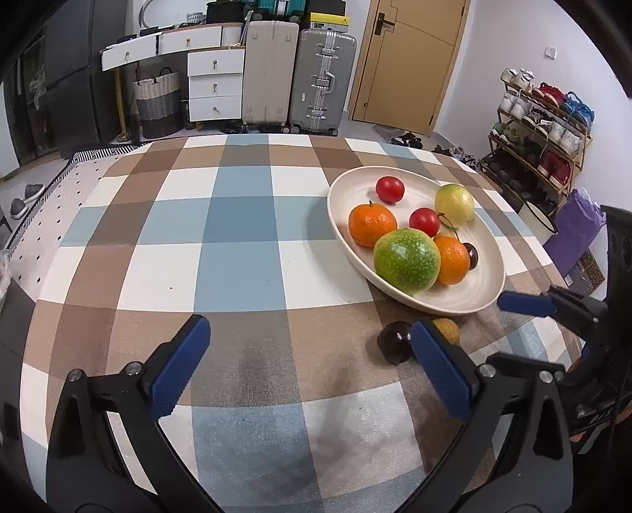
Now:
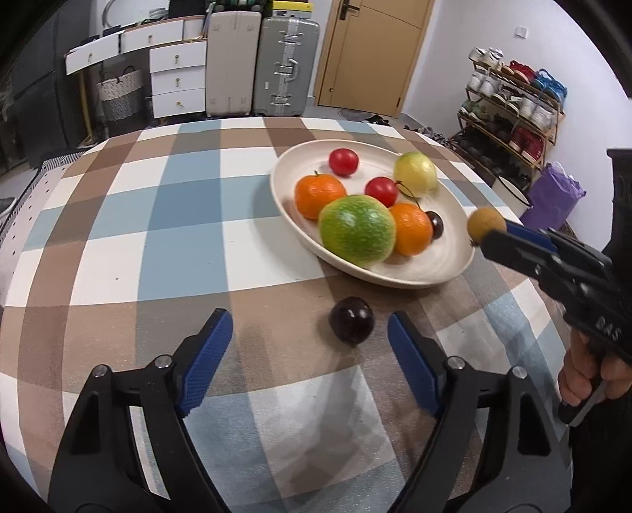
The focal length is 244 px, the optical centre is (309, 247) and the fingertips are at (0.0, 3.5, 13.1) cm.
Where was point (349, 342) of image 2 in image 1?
[393, 361]
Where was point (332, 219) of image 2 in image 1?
[388, 251]
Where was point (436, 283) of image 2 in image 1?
[471, 312]
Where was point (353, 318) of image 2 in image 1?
[400, 340]
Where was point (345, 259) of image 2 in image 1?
[396, 287]
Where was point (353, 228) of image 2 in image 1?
[406, 261]
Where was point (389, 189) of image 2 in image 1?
[432, 220]
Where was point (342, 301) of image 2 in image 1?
[390, 325]
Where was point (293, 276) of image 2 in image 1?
[345, 298]
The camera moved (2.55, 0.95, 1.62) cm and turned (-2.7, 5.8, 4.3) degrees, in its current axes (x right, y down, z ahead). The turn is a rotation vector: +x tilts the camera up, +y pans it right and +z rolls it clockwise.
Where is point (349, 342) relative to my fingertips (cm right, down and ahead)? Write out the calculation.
Match in image 1: (393, 361)
Lens distortion: too large to triangulate
Depth by eye ≈ 15.5 cm
Right of the camera ≈ 2.8 cm
Down from the camera ≈ 6.5 cm
From the fingertips = (right, down, depth) − fingertips = (2.8, 6.5, 15.5) − (0.0, 3.5, 13.1) = (2.8, 3.0, 2.4) cm
Would closing now pinch that exact spot? no
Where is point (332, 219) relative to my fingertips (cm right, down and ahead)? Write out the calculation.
Match in image 1: (388, 251)
Lens distortion: too large to triangulate
Depth by eye ≈ 16.9 cm
Right of the camera = (x − centre x) × depth / focal length = (332 − 309) × 16.9 / 244 = 1.6 cm
Down from the camera = (y − centre y) × depth / focal length = (219 − 247) × 16.9 / 244 = -1.9 cm
From the fingertips = (right, down, depth) − fingertips = (1.6, -1.9, 16.9) − (0.0, 3.5, 13.1) = (1.6, -5.4, 3.8) cm
Would closing now pinch that exact spot? no
